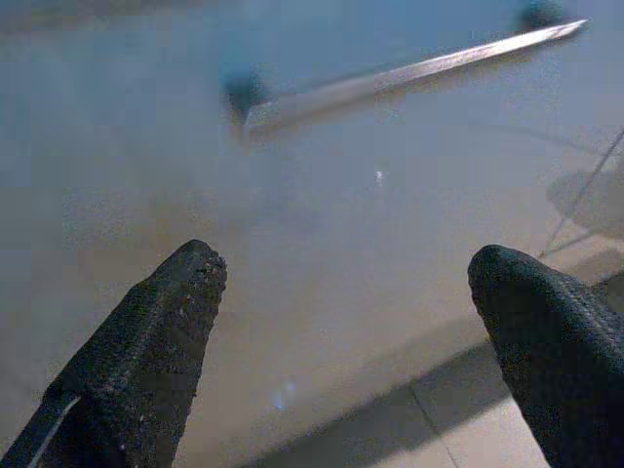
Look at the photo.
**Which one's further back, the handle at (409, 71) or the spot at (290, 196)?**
the spot at (290, 196)

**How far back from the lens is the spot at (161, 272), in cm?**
8.3 centimetres

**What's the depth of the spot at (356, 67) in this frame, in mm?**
185 millimetres

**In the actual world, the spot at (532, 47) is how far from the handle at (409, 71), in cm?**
8.2 centimetres

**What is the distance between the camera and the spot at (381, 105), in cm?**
20.9 centimetres

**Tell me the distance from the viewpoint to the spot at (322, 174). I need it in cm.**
23.5 centimetres

